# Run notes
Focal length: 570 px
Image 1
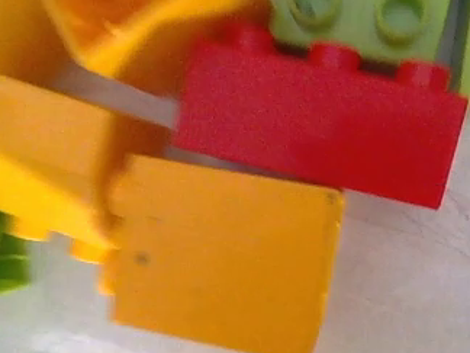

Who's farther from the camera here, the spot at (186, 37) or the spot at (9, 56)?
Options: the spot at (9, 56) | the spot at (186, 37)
the spot at (9, 56)

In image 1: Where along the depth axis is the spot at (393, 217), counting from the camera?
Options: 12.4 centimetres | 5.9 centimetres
12.4 centimetres

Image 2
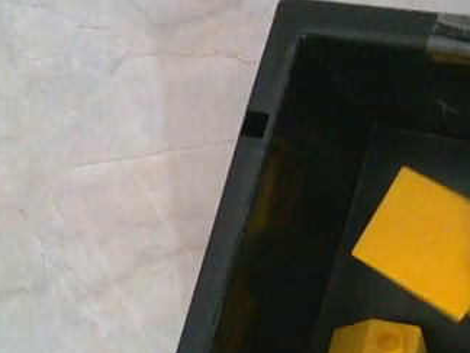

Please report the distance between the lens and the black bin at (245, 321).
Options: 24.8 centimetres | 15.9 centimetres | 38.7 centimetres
15.9 centimetres

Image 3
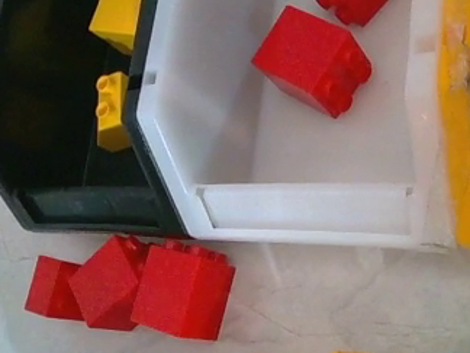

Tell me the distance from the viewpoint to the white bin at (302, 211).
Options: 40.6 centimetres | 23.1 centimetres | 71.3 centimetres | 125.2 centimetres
23.1 centimetres

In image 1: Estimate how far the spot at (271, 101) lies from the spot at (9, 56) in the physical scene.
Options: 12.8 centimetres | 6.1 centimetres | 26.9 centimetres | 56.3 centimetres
6.1 centimetres

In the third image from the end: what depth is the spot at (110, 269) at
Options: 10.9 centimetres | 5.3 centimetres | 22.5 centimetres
10.9 centimetres

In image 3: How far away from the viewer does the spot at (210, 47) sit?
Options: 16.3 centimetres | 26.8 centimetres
26.8 centimetres

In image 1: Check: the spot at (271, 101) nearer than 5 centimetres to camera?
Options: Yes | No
No

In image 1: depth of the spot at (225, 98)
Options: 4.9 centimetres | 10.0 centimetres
10.0 centimetres

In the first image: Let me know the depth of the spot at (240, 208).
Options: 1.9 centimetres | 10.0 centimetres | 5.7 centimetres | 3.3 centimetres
10.0 centimetres

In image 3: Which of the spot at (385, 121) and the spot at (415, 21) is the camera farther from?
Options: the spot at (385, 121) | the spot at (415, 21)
the spot at (385, 121)

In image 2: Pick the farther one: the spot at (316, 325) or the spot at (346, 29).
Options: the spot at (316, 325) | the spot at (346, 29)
the spot at (316, 325)

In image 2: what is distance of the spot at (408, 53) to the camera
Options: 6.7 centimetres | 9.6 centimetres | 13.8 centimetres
13.8 centimetres

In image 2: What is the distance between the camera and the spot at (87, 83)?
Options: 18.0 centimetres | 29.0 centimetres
29.0 centimetres

